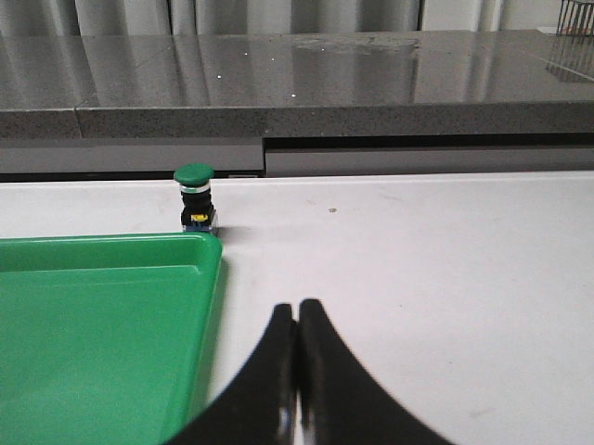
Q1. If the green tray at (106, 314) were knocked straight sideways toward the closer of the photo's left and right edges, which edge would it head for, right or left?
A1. Left

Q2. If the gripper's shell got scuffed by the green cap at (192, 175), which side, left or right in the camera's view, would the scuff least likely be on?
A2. Right

